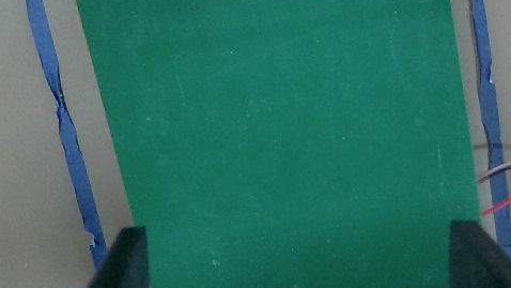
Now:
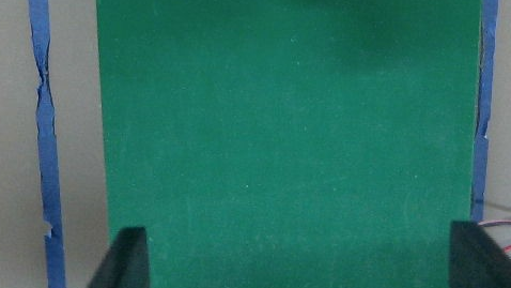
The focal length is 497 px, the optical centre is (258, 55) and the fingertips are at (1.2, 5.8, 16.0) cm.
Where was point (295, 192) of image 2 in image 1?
[296, 170]
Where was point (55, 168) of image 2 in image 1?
[86, 182]
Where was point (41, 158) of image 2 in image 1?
[72, 175]
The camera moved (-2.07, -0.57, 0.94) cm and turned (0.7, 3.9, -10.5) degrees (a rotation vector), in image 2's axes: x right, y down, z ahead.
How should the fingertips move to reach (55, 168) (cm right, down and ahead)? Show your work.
Same point in image 1: (86, 182)
Lens distortion: small
With the camera's turn undone = (86, 182) rotated by (-0.7, -3.9, 10.5) degrees = (25, 154)
Shift in x = 25 - 55 = -30 px
Pixels from centre = 25 - 258 = -233 px
Depth = (focal length * move right - pixels from centre * move ahead) / shift = (497 * (-2.07) - (-233) * 0.94) / (-30) = (-1028.79 - (-219.02)) / (-30) = -809.77 / (-30) = 27.0 cm
Right of the camera = (x - centre x) * depth / focal length = (55 - 258) * 27.0 / 497 = -11.0 cm
Down from the camera = (y - centre y) * depth / focal length = (168 - 55) * 27.0 / 497 = 6.1 cm
Offset = (right, down, depth) - fingertips = (-11.0, 6.1, 27.0) - (1.2, 5.8, 16.0) = (-12.2, 0.3, 11.0) cm
If I closed now, would that point be between the fingertips? no
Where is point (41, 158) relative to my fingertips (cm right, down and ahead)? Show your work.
Same point in image 1: (72, 175)
Lens distortion: small
With the camera's turn undone = (72, 175) rotated by (-0.7, -3.9, 10.5) degrees = (12, 145)
Shift in x = 12 - 41 = -29 px
Pixels from centre = 12 - 258 = -246 px
Depth = (focal length * move right - pixels from centre * move ahead) / shift = (497 * (-2.07) - (-246) * 0.94) / (-29) = (-1028.79 - (-231.24)) / (-29) = -797.55 / (-29) = 27.5 cm
Right of the camera = (x - centre x) * depth / focal length = (41 - 258) * 27.5 / 497 = -12.0 cm
Down from the camera = (y - centre y) * depth / focal length = (158 - 55) * 27.5 / 497 = 5.7 cm
Offset = (right, down, depth) - fingertips = (-12.0, 5.7, 27.5) - (1.2, 5.8, 16.0) = (-13.2, -0.1, 11.5) cm
If I closed now, would that point be between the fingertips? no
